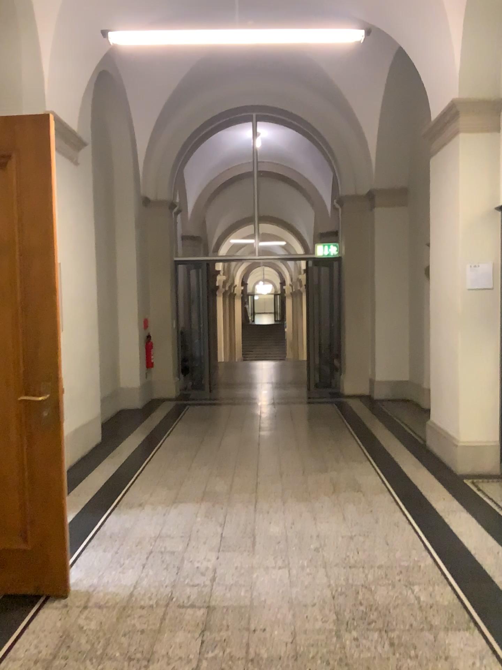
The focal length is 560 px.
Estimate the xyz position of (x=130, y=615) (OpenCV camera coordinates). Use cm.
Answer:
(-57, 131, 261)

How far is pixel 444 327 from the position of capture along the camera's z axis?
15.6 feet

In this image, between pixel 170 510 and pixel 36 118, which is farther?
pixel 170 510

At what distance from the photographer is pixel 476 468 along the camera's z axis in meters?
4.63

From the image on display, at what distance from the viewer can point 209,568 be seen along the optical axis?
3061 mm

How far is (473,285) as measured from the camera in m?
4.62

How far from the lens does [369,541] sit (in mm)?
3359

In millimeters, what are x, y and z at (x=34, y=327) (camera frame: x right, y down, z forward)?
(-1056, -28, 2709)

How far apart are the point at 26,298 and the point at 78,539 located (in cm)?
162

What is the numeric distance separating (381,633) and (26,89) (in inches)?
177

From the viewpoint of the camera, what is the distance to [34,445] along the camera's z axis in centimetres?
276

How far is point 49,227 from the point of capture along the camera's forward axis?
267cm

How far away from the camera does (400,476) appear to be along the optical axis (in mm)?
4527

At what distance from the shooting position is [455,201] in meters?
4.62

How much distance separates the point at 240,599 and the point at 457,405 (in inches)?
106

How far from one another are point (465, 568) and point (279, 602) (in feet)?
3.48

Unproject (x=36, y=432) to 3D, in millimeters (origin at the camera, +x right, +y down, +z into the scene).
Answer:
(-1058, 485, 2746)

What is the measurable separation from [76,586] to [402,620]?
1.63m

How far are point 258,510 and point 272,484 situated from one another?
0.56m
